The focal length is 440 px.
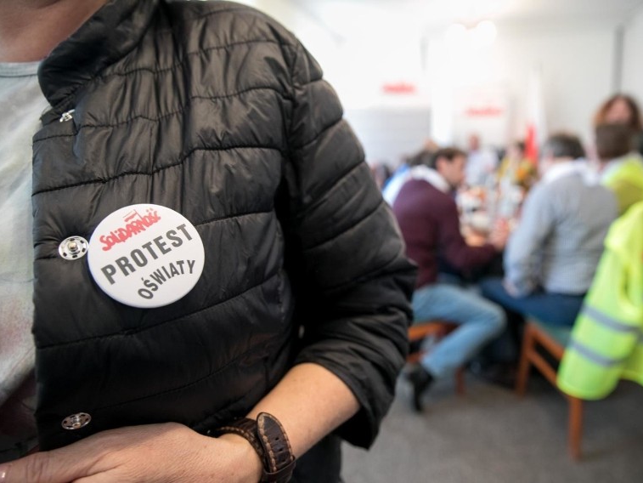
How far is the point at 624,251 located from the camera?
1465 millimetres

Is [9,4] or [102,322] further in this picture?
[9,4]

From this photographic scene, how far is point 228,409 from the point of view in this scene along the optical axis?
471 mm

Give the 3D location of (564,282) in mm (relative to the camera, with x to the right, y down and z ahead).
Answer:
(1089, 184, 1945)

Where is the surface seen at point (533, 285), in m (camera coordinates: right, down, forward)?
(0.99, 0.20, 2.04)

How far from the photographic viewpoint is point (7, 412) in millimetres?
436

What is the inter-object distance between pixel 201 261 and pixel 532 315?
6.50 ft

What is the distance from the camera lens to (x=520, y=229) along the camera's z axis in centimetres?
203

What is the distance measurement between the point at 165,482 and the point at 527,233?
193 cm

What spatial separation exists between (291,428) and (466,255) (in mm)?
1877

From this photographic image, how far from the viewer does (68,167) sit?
394 mm

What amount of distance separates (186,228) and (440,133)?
724 centimetres

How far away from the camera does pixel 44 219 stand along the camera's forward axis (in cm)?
37

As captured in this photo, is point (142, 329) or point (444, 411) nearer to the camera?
point (142, 329)

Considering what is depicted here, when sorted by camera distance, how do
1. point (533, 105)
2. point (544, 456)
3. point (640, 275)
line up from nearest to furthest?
point (640, 275) → point (544, 456) → point (533, 105)

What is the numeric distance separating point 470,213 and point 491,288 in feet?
4.13

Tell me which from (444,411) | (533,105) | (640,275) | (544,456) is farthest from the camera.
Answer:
(533,105)

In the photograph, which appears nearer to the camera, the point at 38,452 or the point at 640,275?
the point at 38,452

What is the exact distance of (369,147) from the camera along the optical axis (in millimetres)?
5467

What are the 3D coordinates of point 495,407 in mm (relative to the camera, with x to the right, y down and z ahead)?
(855, 815, 2140)

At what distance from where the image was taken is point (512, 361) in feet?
7.93

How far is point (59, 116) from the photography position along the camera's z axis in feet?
1.40

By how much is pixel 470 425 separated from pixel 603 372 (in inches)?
26.7
